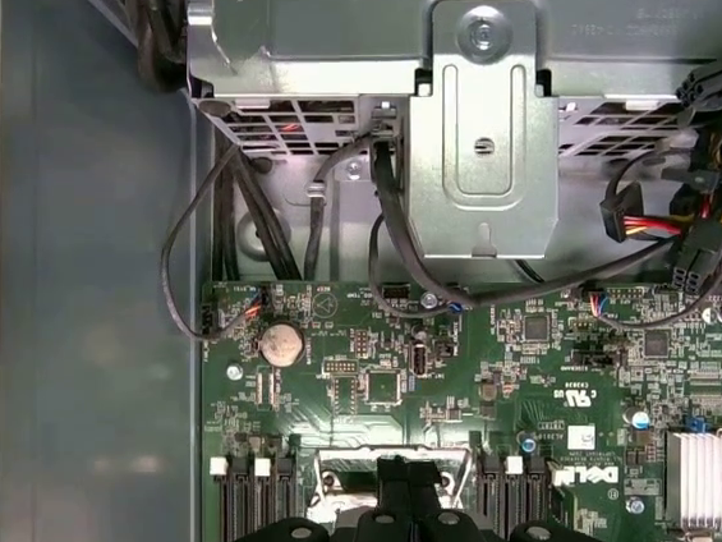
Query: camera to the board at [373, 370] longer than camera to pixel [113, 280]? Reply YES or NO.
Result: YES
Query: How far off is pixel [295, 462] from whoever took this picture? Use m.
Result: approx. 0.245 m
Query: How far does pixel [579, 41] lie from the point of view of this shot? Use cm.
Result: approx. 16.4 cm
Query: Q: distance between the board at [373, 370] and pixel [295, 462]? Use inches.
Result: approx. 2.3 in
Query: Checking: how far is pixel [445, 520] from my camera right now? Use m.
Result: approx. 0.109 m
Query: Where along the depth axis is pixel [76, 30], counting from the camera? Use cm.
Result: approx. 14.4 cm
